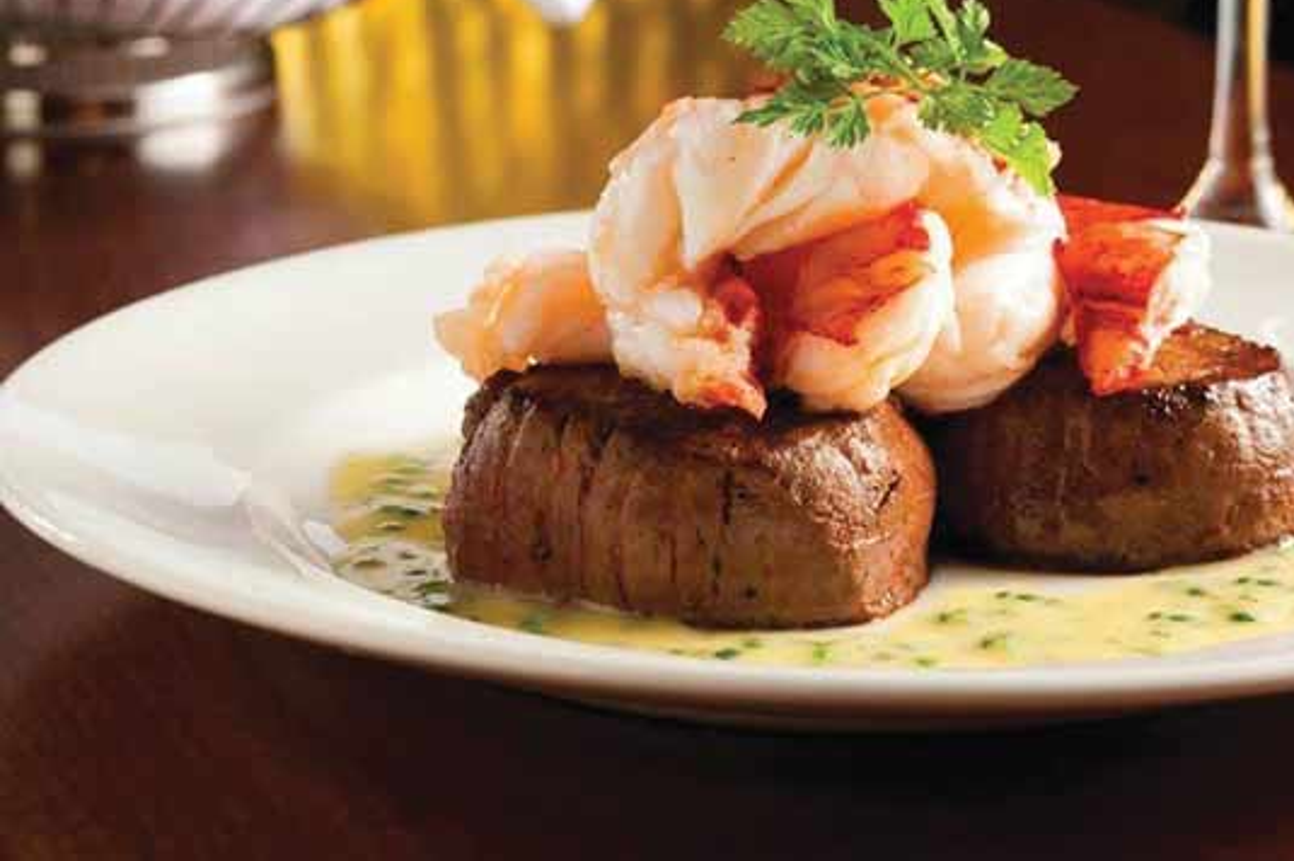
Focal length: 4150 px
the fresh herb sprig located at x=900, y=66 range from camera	67.5 cm.
